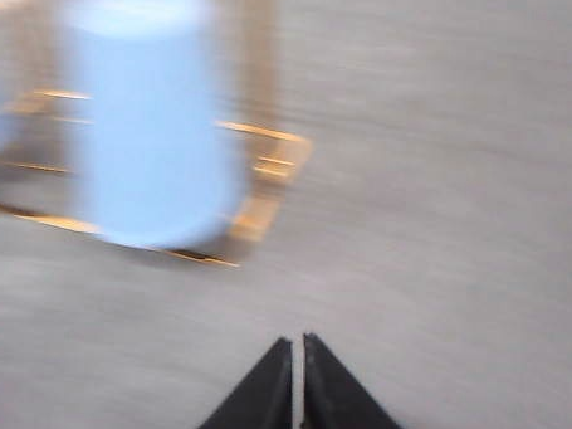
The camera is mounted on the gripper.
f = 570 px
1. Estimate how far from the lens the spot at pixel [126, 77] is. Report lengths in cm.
24.0 cm
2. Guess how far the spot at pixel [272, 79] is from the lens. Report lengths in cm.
47.1 cm
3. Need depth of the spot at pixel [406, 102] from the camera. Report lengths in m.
0.437 m
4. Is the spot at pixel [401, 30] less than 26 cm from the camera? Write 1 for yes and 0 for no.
0
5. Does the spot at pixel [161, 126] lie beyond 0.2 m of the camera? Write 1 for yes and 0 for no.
1
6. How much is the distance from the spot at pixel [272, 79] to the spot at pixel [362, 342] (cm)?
25.8 cm
